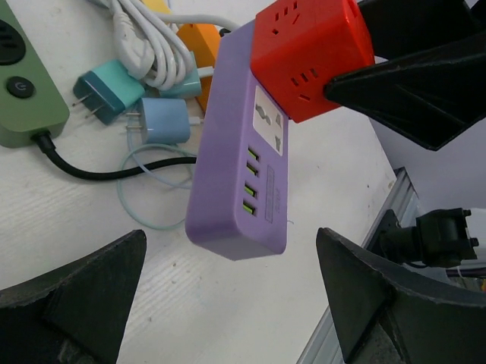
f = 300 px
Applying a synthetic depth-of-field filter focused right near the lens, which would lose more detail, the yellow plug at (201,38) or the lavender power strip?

the yellow plug

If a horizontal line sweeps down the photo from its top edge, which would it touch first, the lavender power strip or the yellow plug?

the yellow plug

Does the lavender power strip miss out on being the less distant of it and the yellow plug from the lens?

no

